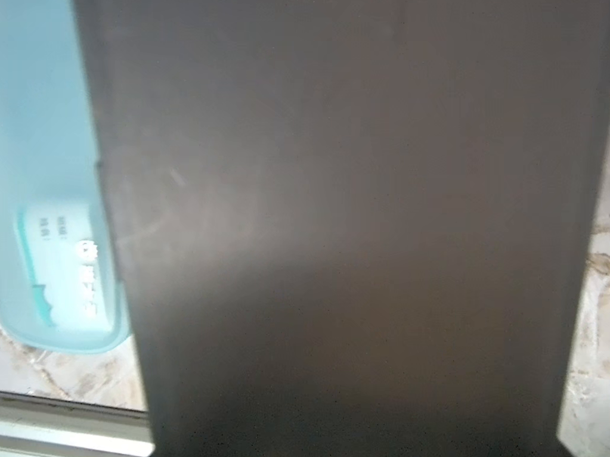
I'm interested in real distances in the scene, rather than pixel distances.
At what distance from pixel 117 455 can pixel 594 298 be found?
286mm

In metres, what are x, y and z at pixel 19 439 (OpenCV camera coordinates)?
(-0.171, 0.120, 0.280)

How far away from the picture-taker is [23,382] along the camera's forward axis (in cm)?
27.0

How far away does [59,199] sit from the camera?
217mm

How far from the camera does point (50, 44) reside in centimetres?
20.2

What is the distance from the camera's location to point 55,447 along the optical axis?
276 mm

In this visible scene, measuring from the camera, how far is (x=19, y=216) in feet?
0.733

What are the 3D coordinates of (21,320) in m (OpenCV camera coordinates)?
(-0.145, 0.044, 0.237)

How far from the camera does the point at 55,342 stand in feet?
0.775

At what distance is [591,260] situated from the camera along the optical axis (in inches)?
7.30

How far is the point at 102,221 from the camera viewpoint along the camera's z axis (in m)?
0.216

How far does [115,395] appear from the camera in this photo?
0.853 ft

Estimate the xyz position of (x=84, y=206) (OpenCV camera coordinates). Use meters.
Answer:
(-0.106, -0.011, 0.216)
